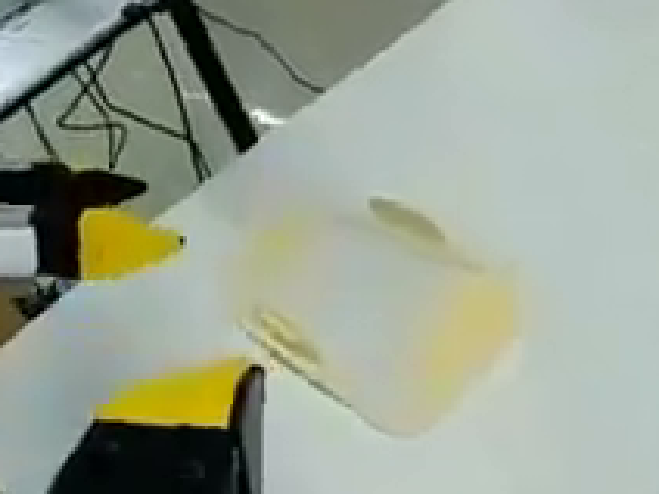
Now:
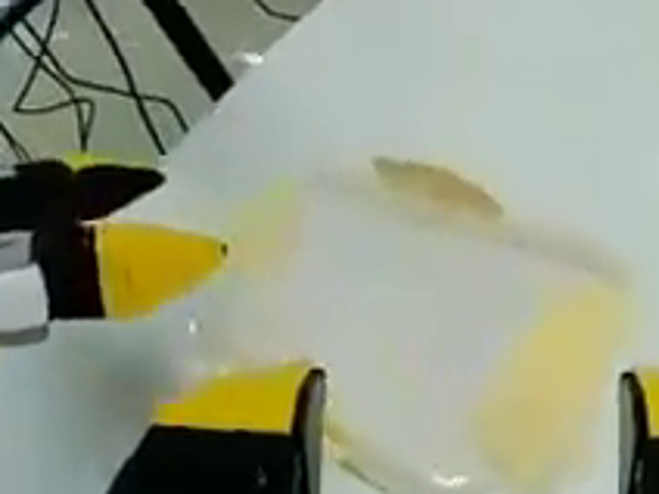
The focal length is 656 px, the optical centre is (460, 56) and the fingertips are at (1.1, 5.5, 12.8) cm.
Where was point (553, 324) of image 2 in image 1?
[468, 309]
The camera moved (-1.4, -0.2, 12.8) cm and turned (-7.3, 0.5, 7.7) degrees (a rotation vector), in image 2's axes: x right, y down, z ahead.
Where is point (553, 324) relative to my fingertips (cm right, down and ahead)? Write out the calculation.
Match in image 1: (468, 309)
Lens distortion: large, but it has little effect on this depth
Without the rotation = (468, 309) rotated by (7.3, -0.5, -7.7) degrees = (489, 214)
Parallax in y = 214 − 324 = -110 px
Pixels from centre = 214 − 56 = 158 px
Depth = (focal length × move down − pixels from centre × move ahead) ÷ parallax = (656 × (-0.2) − 158 × 12.8) ÷ (-110) = (-131.2 − 2022.4) ÷ (-110) = -2153.6 ÷ (-110) = 19.6 cm
Right of the camera ≈ 3.0 cm
Down from the camera ≈ 8.5 cm
From the fingertips = (right, down, depth) − fingertips = (3.0, 8.5, 19.6) − (1.1, 5.5, 12.8) = (1.9, 3.0, 6.8) cm
Between the fingers? no
